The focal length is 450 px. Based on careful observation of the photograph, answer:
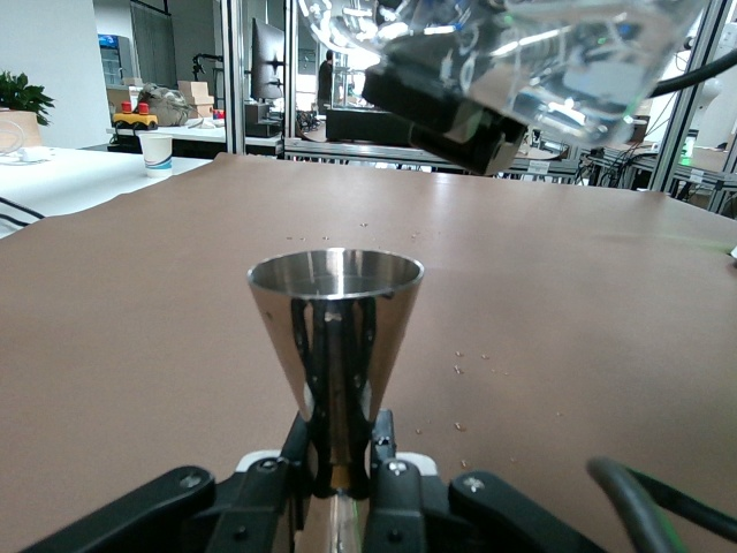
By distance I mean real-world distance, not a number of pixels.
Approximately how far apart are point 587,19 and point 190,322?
338 millimetres

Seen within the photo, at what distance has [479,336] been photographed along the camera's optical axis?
0.386 metres

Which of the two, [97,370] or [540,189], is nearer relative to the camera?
[97,370]

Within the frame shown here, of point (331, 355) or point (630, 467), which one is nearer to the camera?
point (331, 355)

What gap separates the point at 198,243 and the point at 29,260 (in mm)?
172

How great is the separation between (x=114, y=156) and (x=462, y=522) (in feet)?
4.358

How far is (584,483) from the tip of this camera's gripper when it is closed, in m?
0.155

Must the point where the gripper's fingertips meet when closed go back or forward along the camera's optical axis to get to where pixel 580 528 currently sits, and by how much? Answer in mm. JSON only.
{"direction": "forward", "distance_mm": 51}

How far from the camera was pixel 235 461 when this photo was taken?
0.237 meters

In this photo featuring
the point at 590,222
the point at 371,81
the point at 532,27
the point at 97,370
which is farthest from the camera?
the point at 590,222

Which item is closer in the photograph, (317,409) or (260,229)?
(317,409)

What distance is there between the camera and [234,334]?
35.9 cm

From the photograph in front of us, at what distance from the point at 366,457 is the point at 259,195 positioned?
2.459 feet

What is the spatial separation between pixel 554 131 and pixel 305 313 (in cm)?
14.3

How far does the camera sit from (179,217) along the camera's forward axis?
2.163 ft

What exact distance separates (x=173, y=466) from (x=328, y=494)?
140 millimetres

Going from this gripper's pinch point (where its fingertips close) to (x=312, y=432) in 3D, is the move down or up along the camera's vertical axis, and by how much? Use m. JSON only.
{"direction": "up", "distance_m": 0.020}

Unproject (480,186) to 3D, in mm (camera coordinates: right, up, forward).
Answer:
(268, 235, 1100)

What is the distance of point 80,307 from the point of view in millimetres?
380

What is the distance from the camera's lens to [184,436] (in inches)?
9.88

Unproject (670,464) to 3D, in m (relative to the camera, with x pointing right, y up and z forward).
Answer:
(0.175, -0.107, 0.259)

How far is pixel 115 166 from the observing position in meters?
1.032

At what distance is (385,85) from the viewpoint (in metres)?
0.201

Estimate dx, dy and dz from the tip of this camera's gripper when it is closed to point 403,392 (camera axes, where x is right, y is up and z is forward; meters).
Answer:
(0.032, -0.014, 0.141)

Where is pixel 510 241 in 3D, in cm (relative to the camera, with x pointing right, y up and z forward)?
(20.7, 6.0, 66.6)

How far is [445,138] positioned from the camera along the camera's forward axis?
0.226m

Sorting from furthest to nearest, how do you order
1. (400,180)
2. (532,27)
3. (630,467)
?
1. (400,180)
2. (630,467)
3. (532,27)
